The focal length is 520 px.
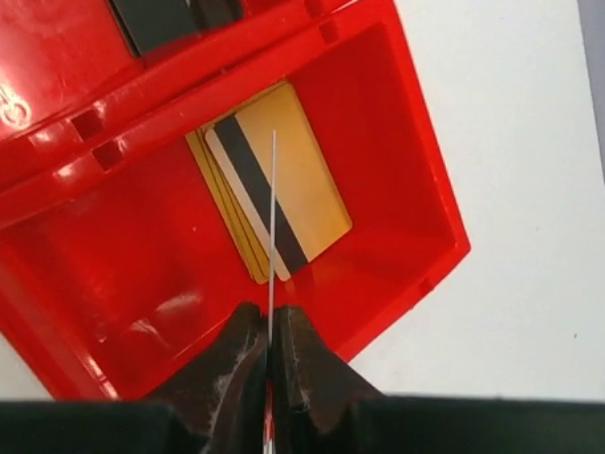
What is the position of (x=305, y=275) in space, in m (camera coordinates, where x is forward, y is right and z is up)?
(0.274, 0.002, -0.026)

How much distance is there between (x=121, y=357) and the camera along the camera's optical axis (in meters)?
0.232

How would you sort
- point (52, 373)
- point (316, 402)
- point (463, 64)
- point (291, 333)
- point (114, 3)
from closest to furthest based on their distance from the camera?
point (316, 402)
point (291, 333)
point (52, 373)
point (114, 3)
point (463, 64)

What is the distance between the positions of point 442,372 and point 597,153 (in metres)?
0.236

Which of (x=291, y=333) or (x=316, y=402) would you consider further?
(x=291, y=333)

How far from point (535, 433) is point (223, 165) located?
0.754ft

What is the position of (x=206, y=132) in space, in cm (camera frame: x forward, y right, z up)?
(24.7, -4.6, 4.5)

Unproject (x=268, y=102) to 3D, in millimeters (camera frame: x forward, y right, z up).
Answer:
(264, -17, 62)

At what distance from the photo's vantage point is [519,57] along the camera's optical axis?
14.84 inches

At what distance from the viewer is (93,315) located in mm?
225

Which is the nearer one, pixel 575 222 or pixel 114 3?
pixel 114 3

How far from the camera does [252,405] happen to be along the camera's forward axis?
0.083 meters

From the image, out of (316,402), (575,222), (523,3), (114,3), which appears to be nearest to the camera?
(316,402)

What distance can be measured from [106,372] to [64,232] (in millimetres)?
63

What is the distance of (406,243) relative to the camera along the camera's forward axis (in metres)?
0.258

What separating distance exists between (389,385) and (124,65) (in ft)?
0.799

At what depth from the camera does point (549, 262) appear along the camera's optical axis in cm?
42.2

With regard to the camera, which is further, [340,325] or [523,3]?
[523,3]

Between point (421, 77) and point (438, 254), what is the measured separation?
13.6cm

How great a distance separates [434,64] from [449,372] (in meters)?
0.207

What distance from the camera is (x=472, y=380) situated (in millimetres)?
381

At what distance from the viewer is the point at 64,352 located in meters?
0.178

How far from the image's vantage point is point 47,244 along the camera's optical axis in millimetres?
212
